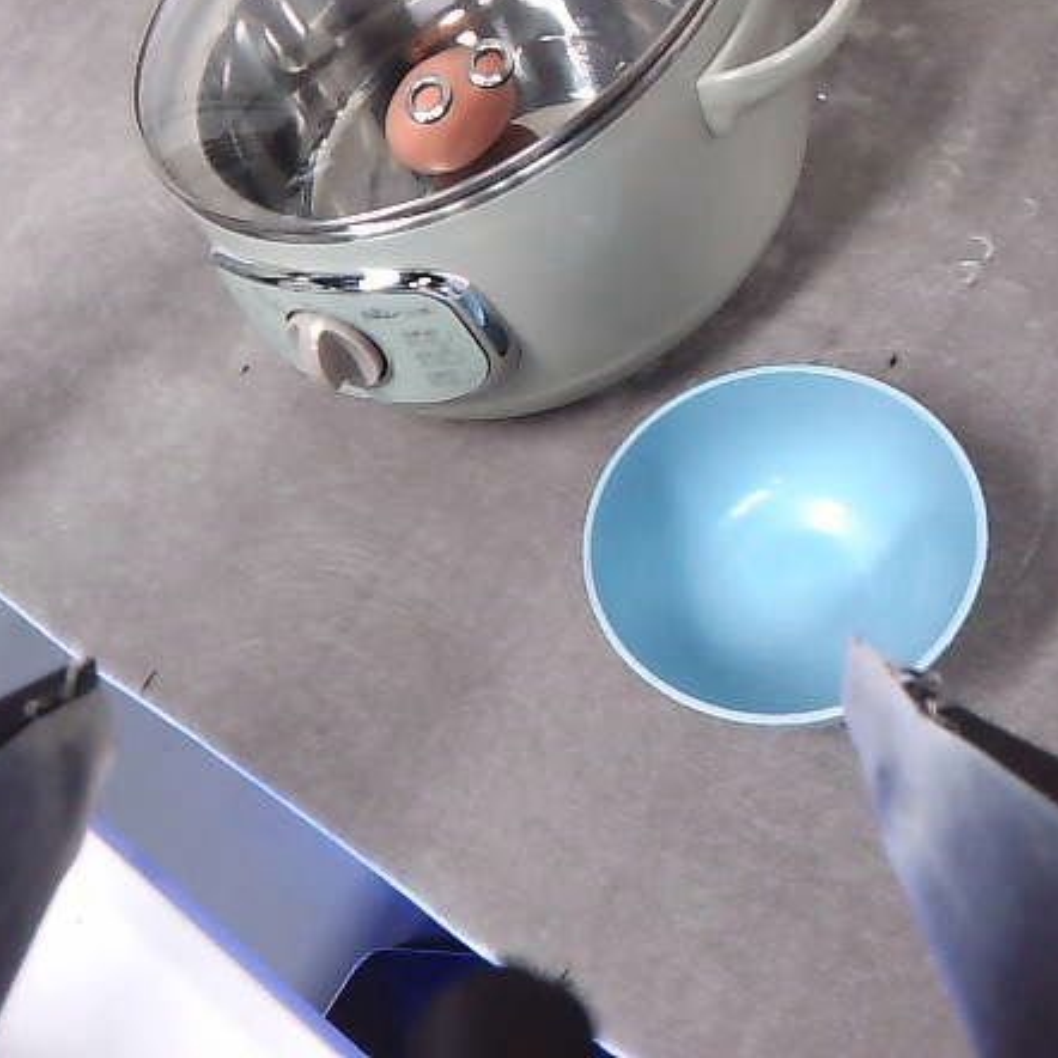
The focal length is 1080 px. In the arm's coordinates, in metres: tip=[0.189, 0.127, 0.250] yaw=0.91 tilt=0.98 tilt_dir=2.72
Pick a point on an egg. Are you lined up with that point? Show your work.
Egg: pixel (446, 116)
Going straight down, the gripper lands at: (745, 980)
Offset right in the image ≈ -0.068 m
Offset up in the image ≈ 0.307 m
Image right, in the arm's axes = (cos(yaw), sin(yaw)) = (cos(0.91), sin(0.91)) = (0.614, 0.790)
Image up, in the arm's axes = (-sin(yaw), cos(yaw)) = (-0.790, 0.614)
Move = offset right × image right + offset up × image up = -0.068 × (0.614, 0.790) + 0.307 × (-0.790, 0.614) = (-0.284, 0.135) m
Target = tip + move = (0.189, 0.127) + (-0.284, 0.135) = (-0.095, 0.262) m
Length of the move = √((-0.284)² + 0.135²) = 0.314 m
Lined up (within 0.02 m)? 0.314 ≥ 0.02, so no
